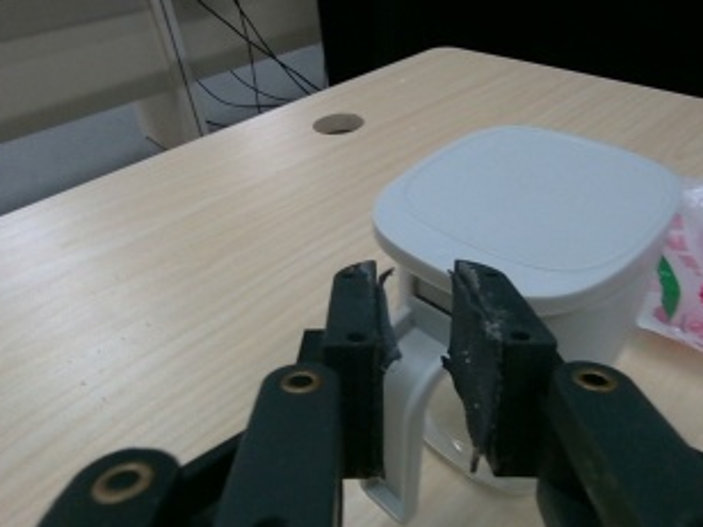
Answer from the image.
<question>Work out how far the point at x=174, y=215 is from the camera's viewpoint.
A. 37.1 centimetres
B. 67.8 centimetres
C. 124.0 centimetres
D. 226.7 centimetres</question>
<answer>A.</answer>
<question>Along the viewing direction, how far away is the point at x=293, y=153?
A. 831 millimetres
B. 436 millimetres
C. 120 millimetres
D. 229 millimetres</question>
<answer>B.</answer>
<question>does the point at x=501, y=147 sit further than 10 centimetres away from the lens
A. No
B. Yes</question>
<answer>B.</answer>
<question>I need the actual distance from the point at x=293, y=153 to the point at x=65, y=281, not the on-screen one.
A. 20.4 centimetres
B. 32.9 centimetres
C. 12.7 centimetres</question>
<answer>A.</answer>
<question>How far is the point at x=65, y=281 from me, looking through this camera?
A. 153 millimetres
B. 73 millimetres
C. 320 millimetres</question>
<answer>C.</answer>
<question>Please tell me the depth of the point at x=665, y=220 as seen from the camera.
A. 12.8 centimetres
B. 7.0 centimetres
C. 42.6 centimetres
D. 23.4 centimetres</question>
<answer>A.</answer>
